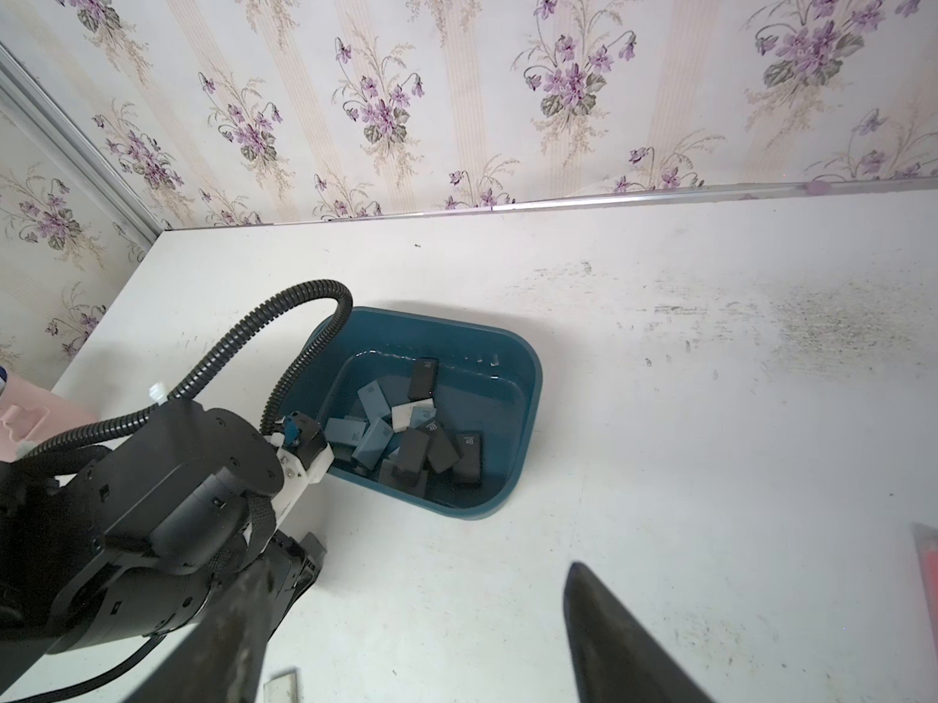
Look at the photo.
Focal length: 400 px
[request] How far is the black eraser near [440, 451] from the end effector fingertips? Spell it out.
[reply] Twenty-eight centimetres.
